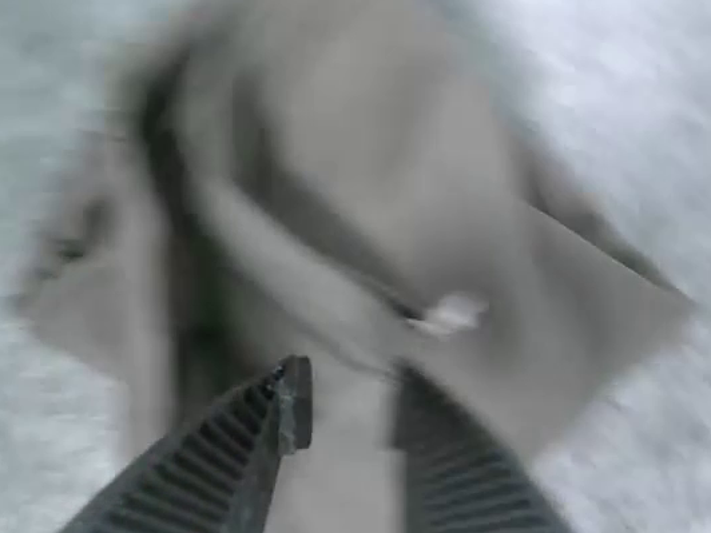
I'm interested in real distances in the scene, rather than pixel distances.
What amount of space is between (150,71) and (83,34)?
2.0 cm

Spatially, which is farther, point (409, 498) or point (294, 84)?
point (294, 84)

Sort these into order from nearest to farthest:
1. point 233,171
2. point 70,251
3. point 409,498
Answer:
point 409,498, point 233,171, point 70,251

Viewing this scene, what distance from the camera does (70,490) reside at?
0.22 m

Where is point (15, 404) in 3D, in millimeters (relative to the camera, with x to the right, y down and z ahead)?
(-116, 47, 205)

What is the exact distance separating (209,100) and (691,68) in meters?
0.14

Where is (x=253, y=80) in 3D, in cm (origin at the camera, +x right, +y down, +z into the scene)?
(-2.9, -5.2, 17.0)

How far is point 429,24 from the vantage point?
17.0 centimetres

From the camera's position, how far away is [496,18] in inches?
6.68

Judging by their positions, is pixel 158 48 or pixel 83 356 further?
pixel 83 356

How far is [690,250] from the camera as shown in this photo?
0.19 meters

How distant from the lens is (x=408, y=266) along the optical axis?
0.570 ft

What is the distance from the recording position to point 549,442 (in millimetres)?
211

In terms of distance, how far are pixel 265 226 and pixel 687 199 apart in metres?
0.13

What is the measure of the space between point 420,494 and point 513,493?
14 mm

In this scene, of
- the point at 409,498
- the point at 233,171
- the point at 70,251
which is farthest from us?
the point at 70,251

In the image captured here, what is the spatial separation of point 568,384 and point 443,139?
9.3 centimetres

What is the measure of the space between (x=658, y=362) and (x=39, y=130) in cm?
20.9

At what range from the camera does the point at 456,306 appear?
17.8 centimetres

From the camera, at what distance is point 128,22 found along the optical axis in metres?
0.17

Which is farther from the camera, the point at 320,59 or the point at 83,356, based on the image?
the point at 83,356

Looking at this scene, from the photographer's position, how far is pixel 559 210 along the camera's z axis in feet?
0.61

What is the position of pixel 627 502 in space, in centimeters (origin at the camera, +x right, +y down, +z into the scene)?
(10.1, 8.8, 22.3)
